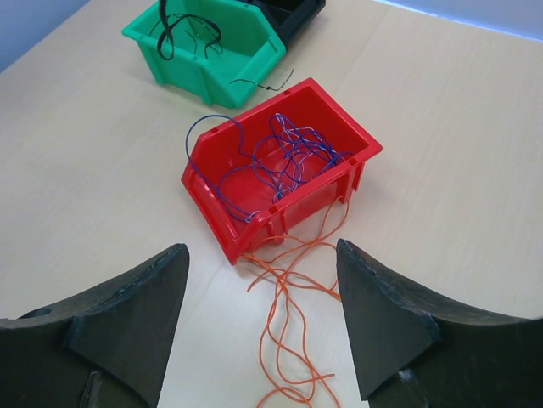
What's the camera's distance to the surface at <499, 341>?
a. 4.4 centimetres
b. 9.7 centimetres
a

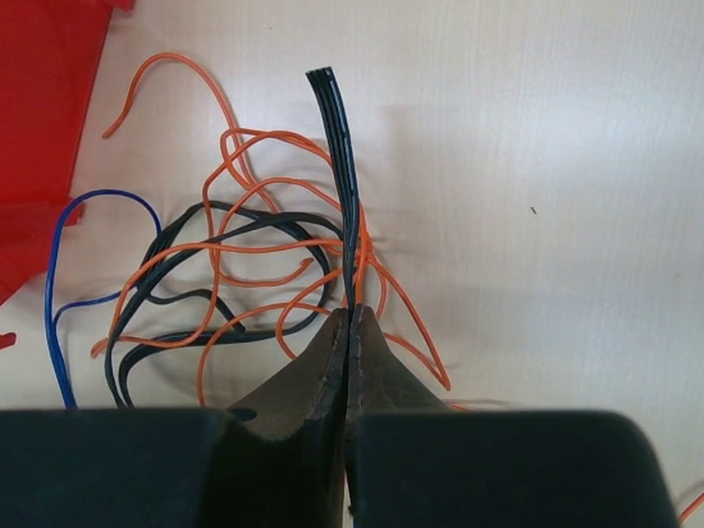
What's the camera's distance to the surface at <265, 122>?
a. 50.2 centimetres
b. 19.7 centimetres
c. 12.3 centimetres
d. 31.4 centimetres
b

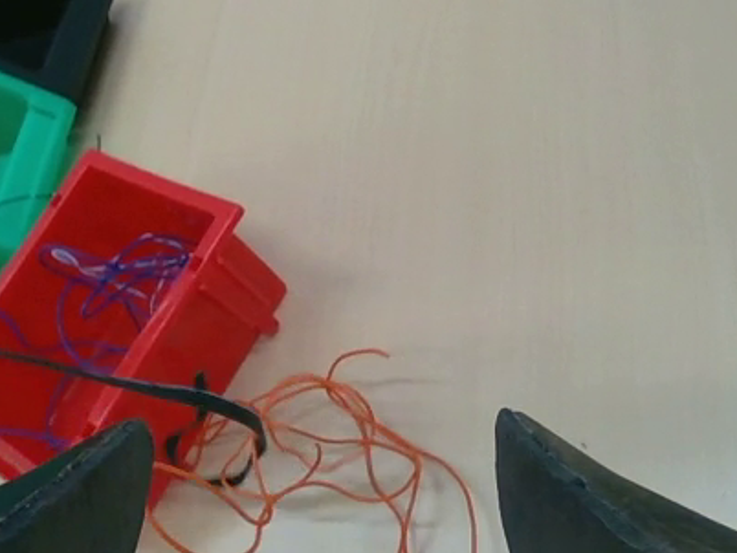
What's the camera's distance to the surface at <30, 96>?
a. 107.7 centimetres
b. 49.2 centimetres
b

